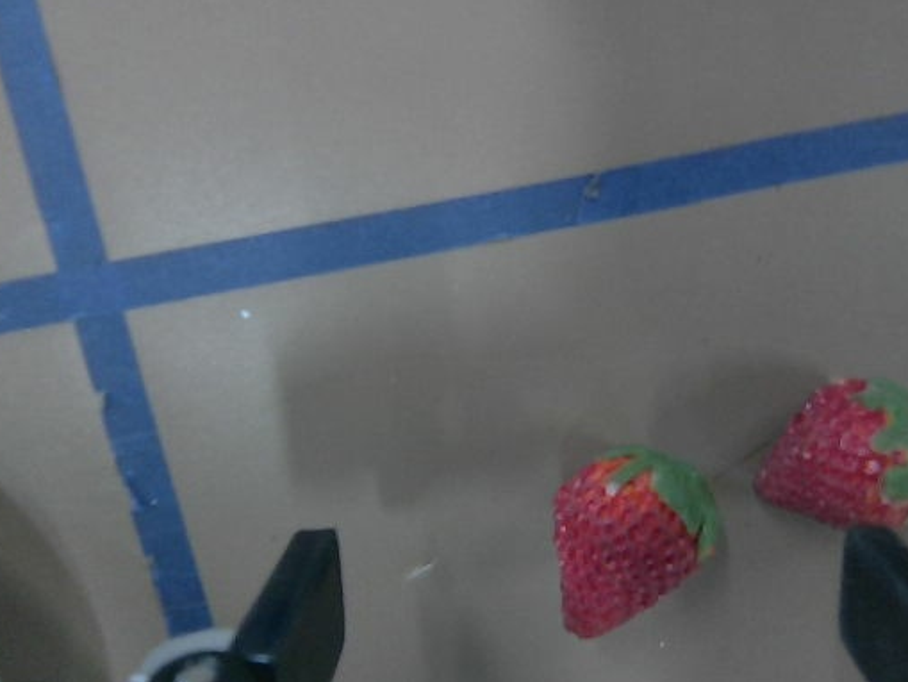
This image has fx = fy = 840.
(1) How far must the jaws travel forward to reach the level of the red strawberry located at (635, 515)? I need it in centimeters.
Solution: 1.0 centimeters
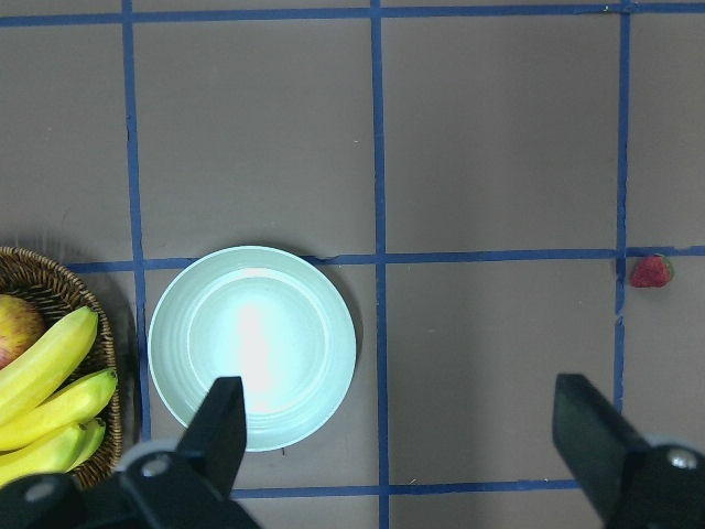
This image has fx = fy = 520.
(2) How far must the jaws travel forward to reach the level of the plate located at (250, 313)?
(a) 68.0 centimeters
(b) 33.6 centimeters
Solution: (b) 33.6 centimeters
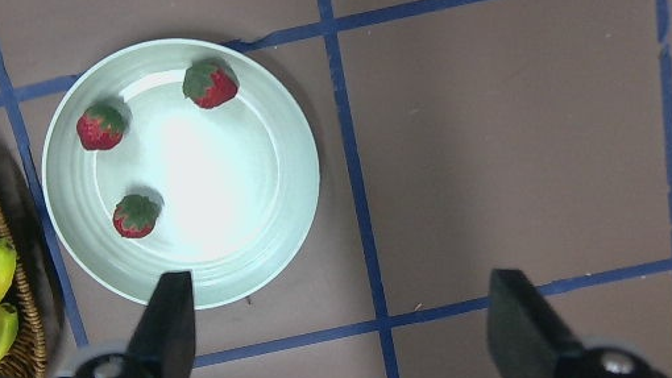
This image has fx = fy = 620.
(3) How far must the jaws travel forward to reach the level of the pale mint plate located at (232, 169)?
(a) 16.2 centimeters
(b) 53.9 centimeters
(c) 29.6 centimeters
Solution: (c) 29.6 centimeters
